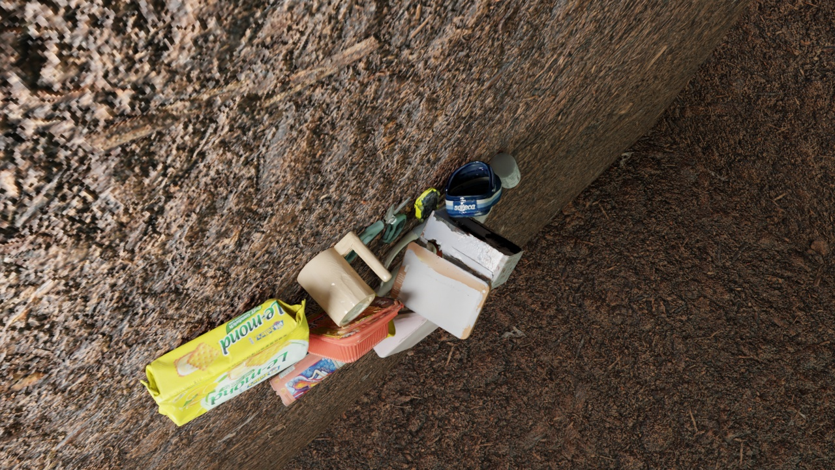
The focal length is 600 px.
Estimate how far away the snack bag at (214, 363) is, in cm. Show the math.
Endpoints: (153, 400), (305, 318)
Real size ≈ 25.1 cm
Size in the image = √((305 − 153)² + (400 − 318)²) = 173 px
Depth = focal length × real size ÷ size in the image = 600 × 25.1 ÷ 173 = 87.1 cm
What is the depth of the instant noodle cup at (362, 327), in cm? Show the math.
Endpoints: (309, 334), (403, 307)
Real size ≈ 17.5 cm
Size in the image = √((403 − 309)² + (334 − 307)²) = 98 px
Depth = focal length × real size ÷ size in the image = 600 × 17.5 ÷ 98 = 107.1 cm
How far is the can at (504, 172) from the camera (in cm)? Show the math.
Endpoints: (497, 153), (515, 186)
Real size ≈ 8.5 cm
Size in the image = √((515 − 497)² + (186 − 153)²) = 38 px
Depth = focal length × real size ÷ size in the image = 600 × 8.5 ÷ 38 = 134.2 cm
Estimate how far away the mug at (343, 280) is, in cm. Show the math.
Endpoints: (317, 303), (372, 253)
Real size ≈ 12.2 cm
Size in the image = √((372 − 317)² + (303 − 253)²) = 74 px
Depth = focal length × real size ÷ size in the image = 600 × 12.2 ÷ 74 = 98.9 cm
